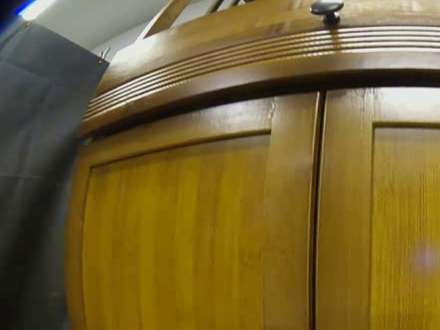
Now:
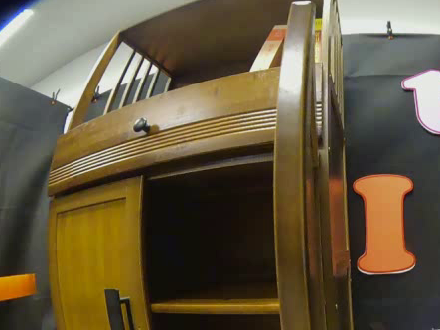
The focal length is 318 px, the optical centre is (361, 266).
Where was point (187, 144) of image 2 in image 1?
[432, 51]
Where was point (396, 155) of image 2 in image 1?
out of view
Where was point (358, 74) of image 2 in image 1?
out of view
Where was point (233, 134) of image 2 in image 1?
out of view
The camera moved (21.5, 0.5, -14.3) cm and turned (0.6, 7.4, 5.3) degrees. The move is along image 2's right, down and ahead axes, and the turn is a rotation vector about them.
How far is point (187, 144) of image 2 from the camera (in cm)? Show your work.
Same point in image 1: (432, 51)
Lens distortion: too large to triangulate
Depth ≈ 30.5 cm
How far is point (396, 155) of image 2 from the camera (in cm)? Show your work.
Same point in image 1: out of view, so can't triangulate
Depth ≈ 72.8 cm
